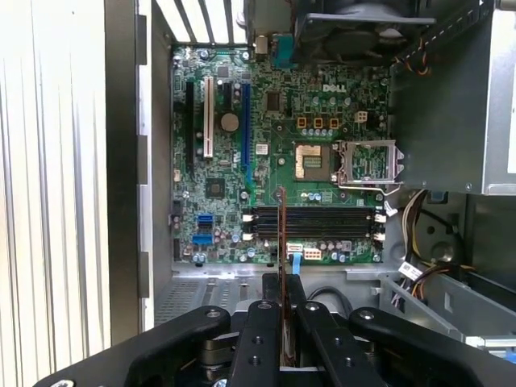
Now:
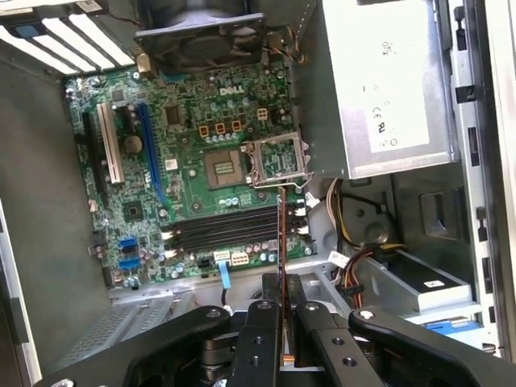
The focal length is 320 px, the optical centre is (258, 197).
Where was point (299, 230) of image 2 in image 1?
[376, 236]
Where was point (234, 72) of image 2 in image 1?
[340, 70]
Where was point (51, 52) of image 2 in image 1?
[185, 17]
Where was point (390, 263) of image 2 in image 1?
[470, 283]
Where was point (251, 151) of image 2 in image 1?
[342, 151]
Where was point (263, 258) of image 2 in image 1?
[334, 257]
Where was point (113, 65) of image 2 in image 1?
[227, 41]
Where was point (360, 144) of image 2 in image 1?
[498, 163]
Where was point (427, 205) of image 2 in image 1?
out of view
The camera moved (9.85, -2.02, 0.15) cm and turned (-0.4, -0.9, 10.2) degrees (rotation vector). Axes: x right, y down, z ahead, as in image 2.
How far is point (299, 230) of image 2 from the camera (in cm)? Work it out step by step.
In image 1: (376, 236)
Lens distortion: small
Corrected for the turn = (376, 236) rotated by (0.4, 0.9, -10.2) degrees = (387, 212)
Disparity in x = 387 − 299 = 88 px
Pixels from centre = 387 − 258 = 129 px
Depth = (focal length × move right − pixels from centre × move ahead) ÷ disparity = (320 × 9.85 − 129 × 0.15) ÷ 88 = (3152 − 19.35) ÷ 88 = 3132.65 ÷ 88 = 35.6 cm
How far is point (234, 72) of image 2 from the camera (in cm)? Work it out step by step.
In image 1: (340, 70)
Lens distortion: small
Corrected for the turn = (340, 70) rotated by (0.4, 0.9, -10.2) degrees = (321, 54)
Disparity in x = 321 − 234 = 87 px
Pixels from centre = 321 − 258 = 63 px
Depth = (focal length × move right − pixels from centre × move ahead) ÷ disparity = (320 × 9.85 − 63 × 0.15) ÷ 87 = (3152 − 9.45) ÷ 87 = 3142.55 ÷ 87 = 36.1 cm
